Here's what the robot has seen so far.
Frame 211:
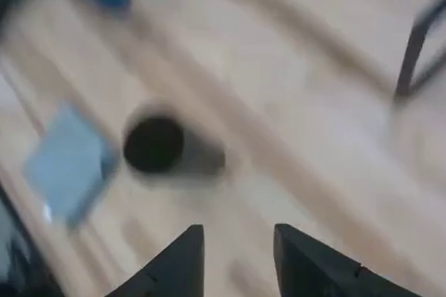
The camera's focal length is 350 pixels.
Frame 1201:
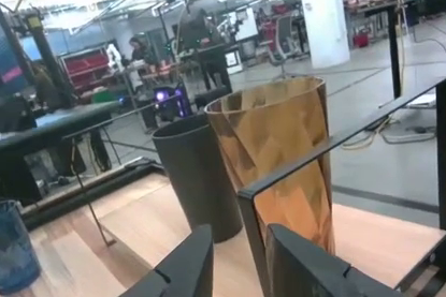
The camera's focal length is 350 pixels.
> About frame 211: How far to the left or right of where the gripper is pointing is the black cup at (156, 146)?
2.4 inches left
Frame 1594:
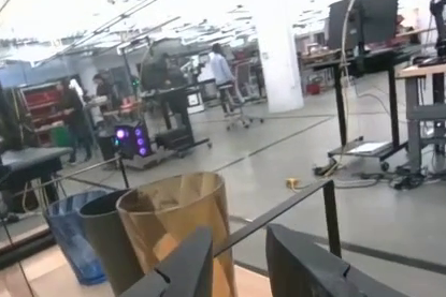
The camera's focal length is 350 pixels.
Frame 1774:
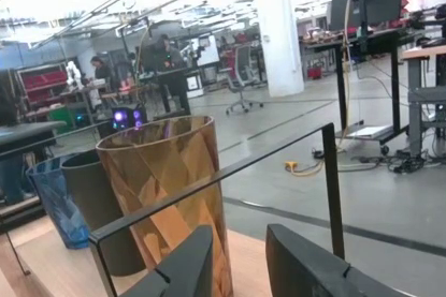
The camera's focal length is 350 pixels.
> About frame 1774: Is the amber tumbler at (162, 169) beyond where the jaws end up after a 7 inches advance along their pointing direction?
no
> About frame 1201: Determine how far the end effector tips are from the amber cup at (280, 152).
5.4 inches
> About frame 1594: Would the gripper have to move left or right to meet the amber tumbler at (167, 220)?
left
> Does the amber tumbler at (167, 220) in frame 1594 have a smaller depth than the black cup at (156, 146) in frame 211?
yes
